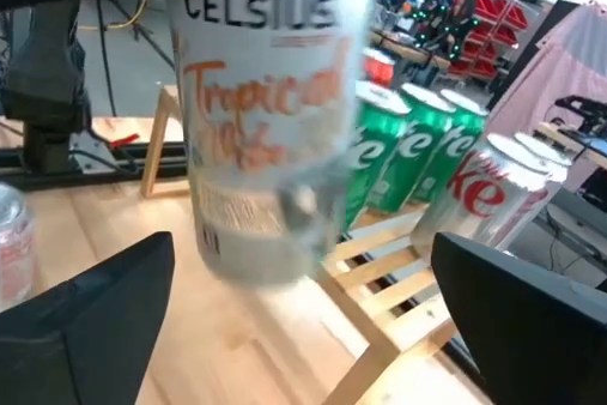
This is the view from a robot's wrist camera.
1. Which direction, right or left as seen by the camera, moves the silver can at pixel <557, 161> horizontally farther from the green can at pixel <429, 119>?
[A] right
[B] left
A
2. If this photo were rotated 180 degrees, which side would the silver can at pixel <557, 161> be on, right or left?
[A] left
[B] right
A
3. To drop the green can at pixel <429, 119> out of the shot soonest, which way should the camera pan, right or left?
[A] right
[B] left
B
